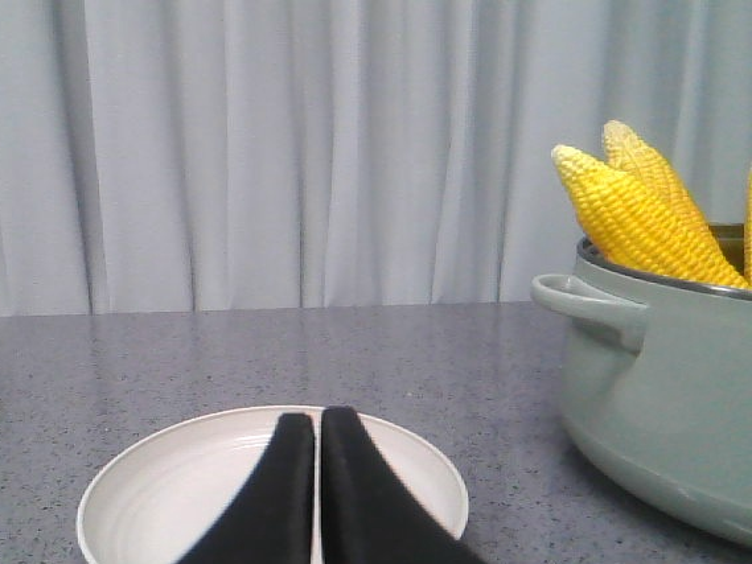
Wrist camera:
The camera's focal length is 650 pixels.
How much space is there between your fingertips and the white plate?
27.4 centimetres
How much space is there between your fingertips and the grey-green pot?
27.0 centimetres
